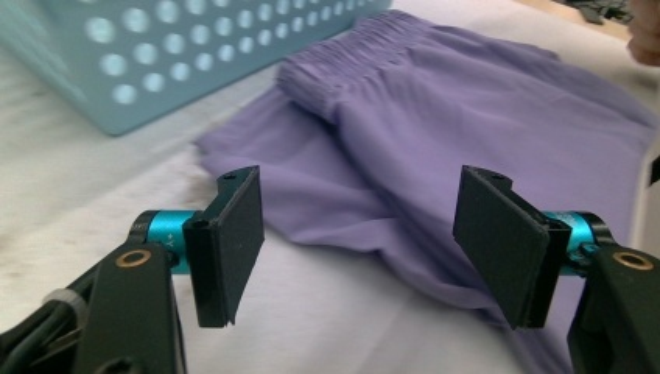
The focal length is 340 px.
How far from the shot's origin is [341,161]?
0.174 m

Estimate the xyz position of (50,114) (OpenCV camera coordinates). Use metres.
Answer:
(-0.148, -0.039, 0.178)

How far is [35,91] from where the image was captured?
18.8cm

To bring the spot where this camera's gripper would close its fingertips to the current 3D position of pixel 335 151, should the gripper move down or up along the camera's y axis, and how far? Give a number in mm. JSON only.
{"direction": "up", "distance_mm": 26}

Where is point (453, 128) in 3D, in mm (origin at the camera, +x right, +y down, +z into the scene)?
(71, -33, 193)

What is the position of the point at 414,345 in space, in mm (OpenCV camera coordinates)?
(31, 58, 124)

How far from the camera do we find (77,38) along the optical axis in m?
0.130

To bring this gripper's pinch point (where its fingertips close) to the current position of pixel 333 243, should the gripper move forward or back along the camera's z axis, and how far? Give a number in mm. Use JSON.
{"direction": "forward", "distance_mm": 29}

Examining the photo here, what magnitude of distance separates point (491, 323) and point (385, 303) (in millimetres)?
40

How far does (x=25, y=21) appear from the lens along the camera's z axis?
13.8 centimetres

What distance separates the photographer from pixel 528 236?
7.4 cm

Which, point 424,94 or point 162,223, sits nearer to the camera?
point 162,223

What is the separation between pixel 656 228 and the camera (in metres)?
0.174

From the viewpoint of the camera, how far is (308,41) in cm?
24.5

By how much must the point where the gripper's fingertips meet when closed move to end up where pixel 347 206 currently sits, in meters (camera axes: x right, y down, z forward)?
(-0.002, 0.001, 0.036)

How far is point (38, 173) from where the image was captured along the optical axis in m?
0.152

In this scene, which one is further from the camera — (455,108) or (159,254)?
(455,108)

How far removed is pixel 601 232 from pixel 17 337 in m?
0.116

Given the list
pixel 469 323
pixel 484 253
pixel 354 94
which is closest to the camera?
pixel 484 253

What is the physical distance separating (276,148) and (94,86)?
3.33 inches

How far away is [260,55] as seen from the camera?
0.704 feet

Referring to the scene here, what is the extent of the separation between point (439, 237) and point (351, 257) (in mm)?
38

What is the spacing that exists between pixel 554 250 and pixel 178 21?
17.3cm

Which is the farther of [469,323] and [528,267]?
[469,323]

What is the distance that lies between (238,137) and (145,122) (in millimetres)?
50

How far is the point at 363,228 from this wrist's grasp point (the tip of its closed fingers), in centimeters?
2.8

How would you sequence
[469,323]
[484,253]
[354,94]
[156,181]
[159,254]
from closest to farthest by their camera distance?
[159,254], [484,253], [469,323], [156,181], [354,94]
